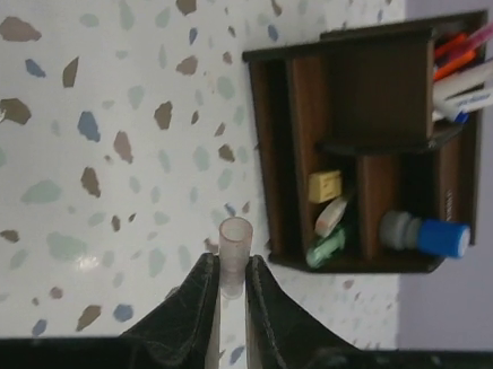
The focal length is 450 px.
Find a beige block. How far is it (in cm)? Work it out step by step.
Position in the image: (322, 185)
Edge pixels: (325, 172), (325, 201)
Size in pixels = 201 − 172 = 29 px
Physical size ≈ 2.4 cm
Distance = focal length × physical size ÷ size in pixels = 450 × 2.4 ÷ 29 = 37.2 cm
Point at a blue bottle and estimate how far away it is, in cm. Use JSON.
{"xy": [427, 235], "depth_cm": 34.9}
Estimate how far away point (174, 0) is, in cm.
29.0
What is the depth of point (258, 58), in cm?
33.8
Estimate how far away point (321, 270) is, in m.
0.375
